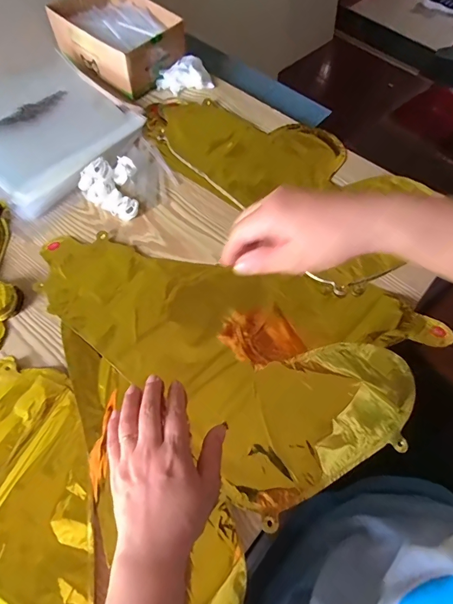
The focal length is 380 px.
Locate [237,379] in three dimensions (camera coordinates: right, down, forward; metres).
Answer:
(0.011, 0.081, 0.400)

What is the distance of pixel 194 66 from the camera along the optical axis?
606 mm

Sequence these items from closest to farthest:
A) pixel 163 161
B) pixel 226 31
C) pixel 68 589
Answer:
pixel 68 589, pixel 163 161, pixel 226 31

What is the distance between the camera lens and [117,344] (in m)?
0.41

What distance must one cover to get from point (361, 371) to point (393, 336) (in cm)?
4.9

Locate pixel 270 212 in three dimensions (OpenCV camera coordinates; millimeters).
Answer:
(34, -70, 298)

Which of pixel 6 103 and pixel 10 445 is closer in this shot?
pixel 10 445

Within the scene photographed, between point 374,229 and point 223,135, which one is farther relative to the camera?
point 223,135

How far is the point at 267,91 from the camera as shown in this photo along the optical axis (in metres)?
0.65

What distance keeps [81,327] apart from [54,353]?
0.122ft

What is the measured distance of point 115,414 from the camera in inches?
14.61

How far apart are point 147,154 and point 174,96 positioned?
142 mm

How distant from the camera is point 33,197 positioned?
1.586 ft

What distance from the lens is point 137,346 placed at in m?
0.41

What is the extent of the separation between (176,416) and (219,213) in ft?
0.89

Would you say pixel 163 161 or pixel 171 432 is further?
pixel 163 161

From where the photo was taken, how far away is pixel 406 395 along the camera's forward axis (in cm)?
39.0

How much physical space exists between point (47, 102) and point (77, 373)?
0.41m

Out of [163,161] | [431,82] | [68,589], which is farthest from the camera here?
[431,82]

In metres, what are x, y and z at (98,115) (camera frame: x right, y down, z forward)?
(-0.184, -0.268, 0.546)

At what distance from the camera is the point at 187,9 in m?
1.79

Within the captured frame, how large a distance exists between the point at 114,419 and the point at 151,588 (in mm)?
144

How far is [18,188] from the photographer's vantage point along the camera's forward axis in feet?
1.60
